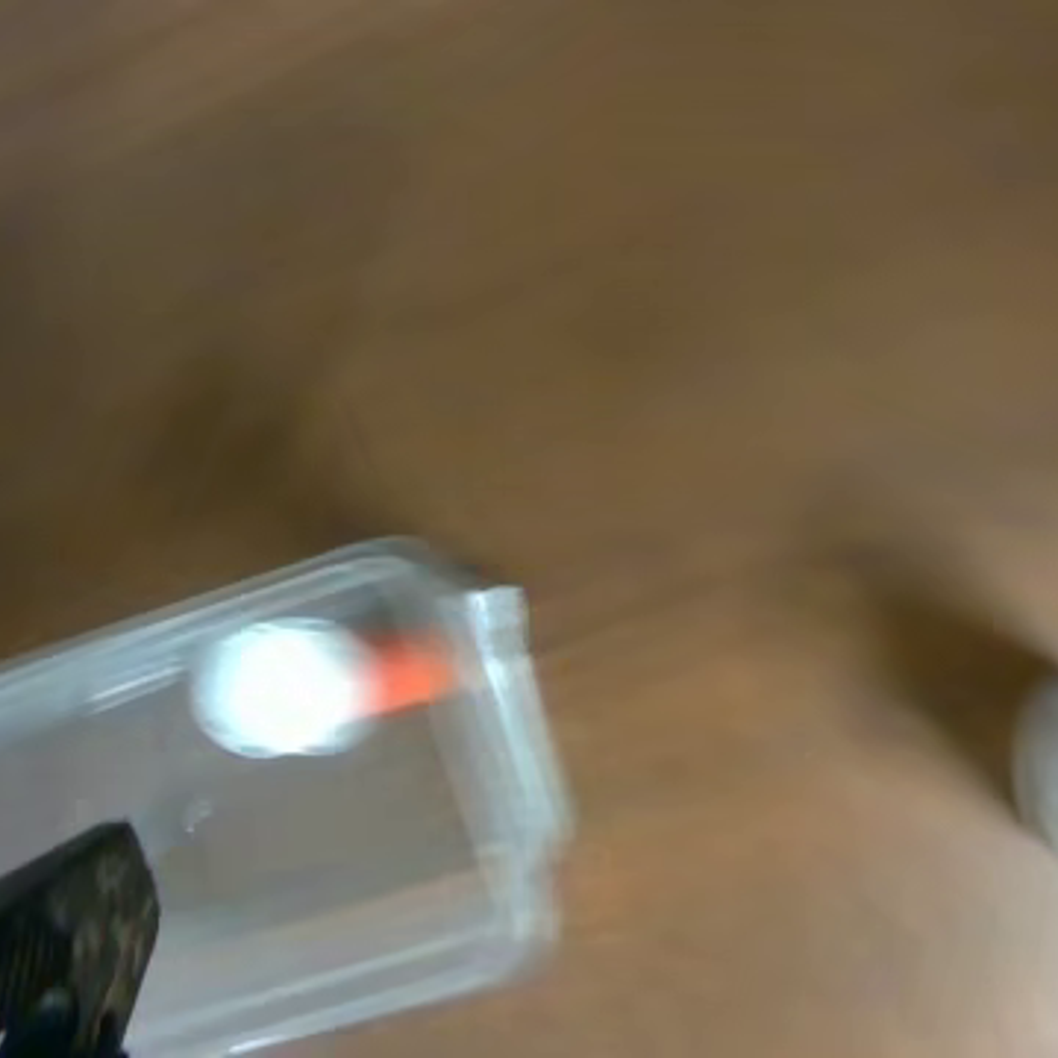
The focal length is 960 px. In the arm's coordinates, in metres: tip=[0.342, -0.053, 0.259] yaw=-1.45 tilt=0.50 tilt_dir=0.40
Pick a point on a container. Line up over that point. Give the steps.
Container: at (354, 836)
Going straight down, the gripper lands at: (717, 652)
Offset right in the image: about -0.146 m
Offset up in the image: about -0.076 m
Image right, in the arm's axes = (cos(yaw), sin(yaw)) = (cos(-1.45), sin(-1.45)) = (0.121, -0.993)
Image up, in the arm's axes = (-sin(yaw), cos(yaw)) = (0.993, 0.121)
Move = offset right * image right + offset up * image up = -0.146 * (0.121, -0.993) + (-0.076) * (0.993, 0.121) = (-0.093, 0.136) m
Goal = tip + move = (0.342, -0.053) + (-0.093, 0.136) = (0.249, 0.083) m
Distance to move = sqrt((-0.093)^2 + 0.136^2) = 0.165 m
Already lined up (within 0.02 m)? 0.165 >= 0.02, so no
